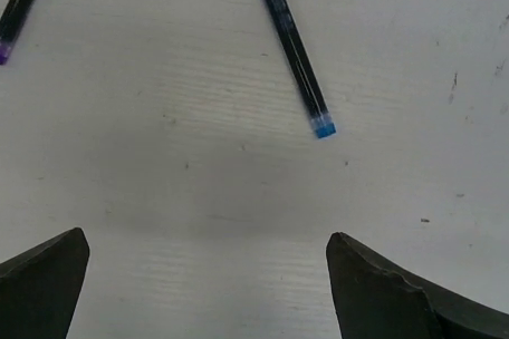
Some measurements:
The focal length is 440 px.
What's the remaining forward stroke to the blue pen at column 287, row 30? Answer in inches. Approx. 4.4 in.
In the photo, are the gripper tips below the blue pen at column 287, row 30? Yes.
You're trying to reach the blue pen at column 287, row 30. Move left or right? Right.
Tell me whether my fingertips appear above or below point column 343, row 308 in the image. Above.
